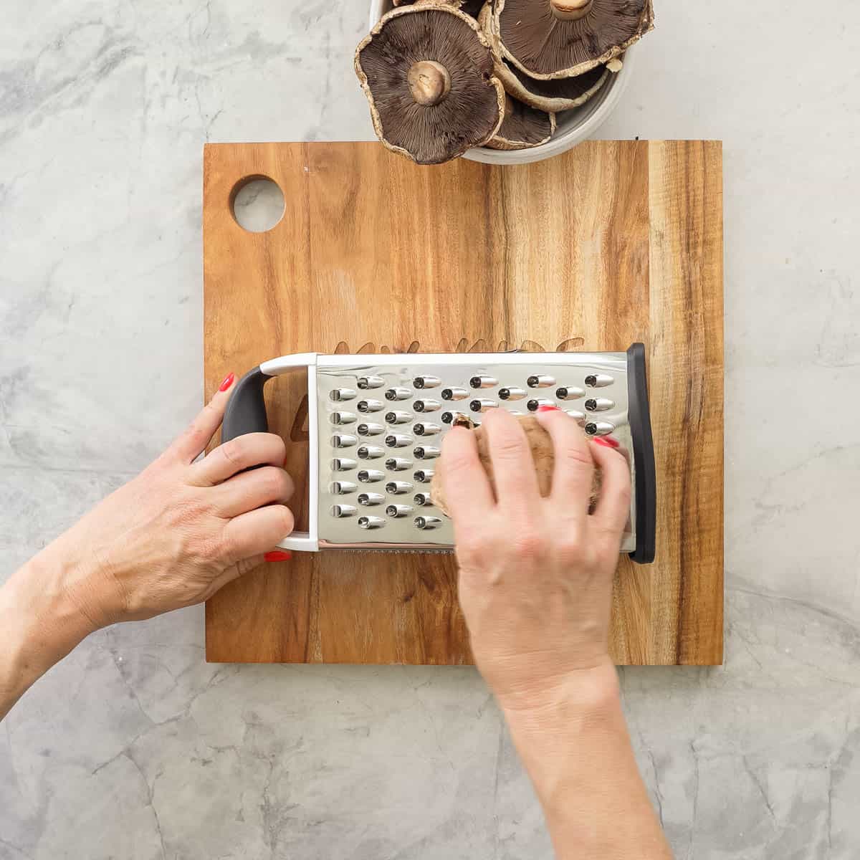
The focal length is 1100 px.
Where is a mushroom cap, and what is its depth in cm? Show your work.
Position in the image: (537, 455)
Endpoints: (433, 477), (598, 469)
Apparent size = √((598 - 433)² + (477 - 469)²) = 165 px
True size ≈ 8.9 cm
Distance = focal length · true size / apparent size = 1100 · 8.9 / 165 = 59.3 cm
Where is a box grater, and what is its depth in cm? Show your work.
Position in the image: (414, 422)
Endpoints: (222, 439), (648, 416)
Apparent size = √((648 - 222)² + (439 - 416)²) = 427 px
True size ≈ 26.4 cm
Distance = focal length · true size / apparent size = 1100 · 26.4 / 427 = 68.0 cm
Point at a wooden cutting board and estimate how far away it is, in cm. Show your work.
Position in the image: (474, 296)
Endpoints: (207, 623), (697, 141)
Apparent size = √((697 - 207)² + (623 - 141)²) = 687 px
True size ≈ 44.8 cm
Distance = focal length · true size / apparent size = 1100 · 44.8 / 687 = 71.7 cm
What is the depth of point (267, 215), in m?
0.743
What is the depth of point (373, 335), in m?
0.724
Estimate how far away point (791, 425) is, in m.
0.743
